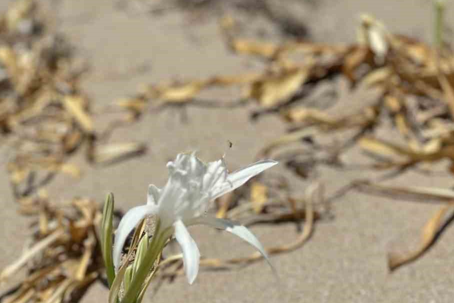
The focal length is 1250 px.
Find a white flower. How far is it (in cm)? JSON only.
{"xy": [190, 206], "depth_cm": 77.2}
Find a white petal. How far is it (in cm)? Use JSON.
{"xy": [234, 230], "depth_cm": 76.2}
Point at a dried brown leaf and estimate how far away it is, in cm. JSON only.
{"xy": [424, 239], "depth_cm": 107.4}
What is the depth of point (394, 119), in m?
1.282
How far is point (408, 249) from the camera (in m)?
1.074
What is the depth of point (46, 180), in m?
1.225
